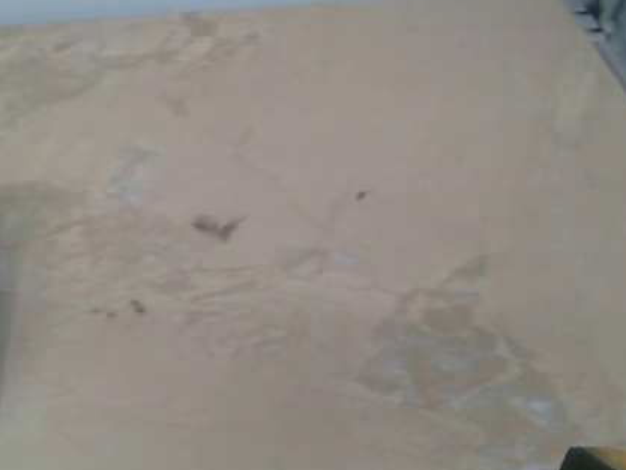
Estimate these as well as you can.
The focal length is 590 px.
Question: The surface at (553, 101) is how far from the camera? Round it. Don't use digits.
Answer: Forty-seven centimetres

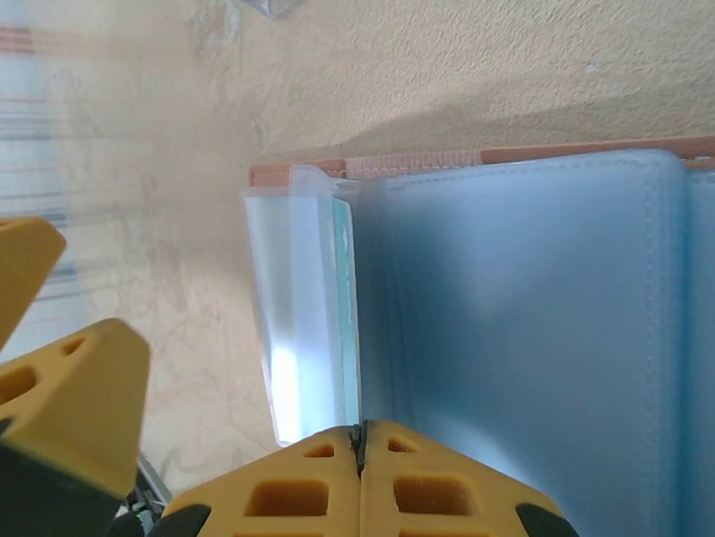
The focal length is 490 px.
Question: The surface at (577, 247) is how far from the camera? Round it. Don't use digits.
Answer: Eight centimetres

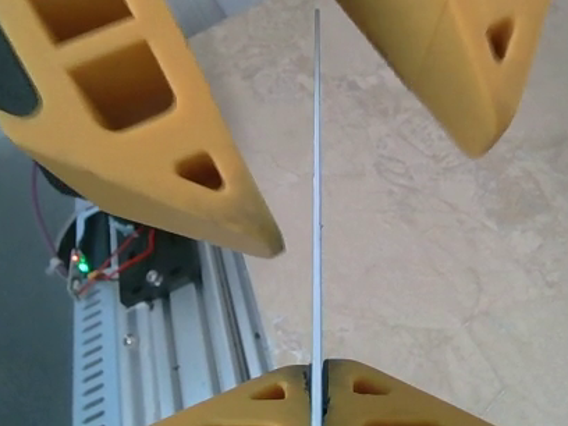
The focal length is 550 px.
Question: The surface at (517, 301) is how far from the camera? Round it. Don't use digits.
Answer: Thirty-three centimetres

